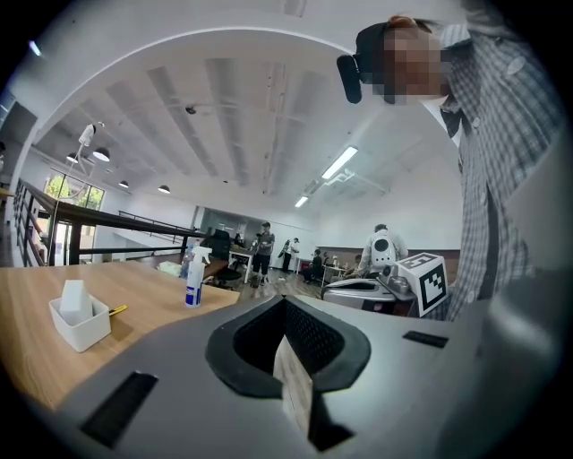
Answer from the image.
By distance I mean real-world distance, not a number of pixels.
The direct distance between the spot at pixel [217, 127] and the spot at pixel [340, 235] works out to 4.72 metres.
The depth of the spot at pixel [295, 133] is 2.57 metres.
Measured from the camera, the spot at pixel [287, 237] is 5.39 metres away.
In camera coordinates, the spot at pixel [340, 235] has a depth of 4.10 metres.
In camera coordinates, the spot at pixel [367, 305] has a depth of 0.16 metres.
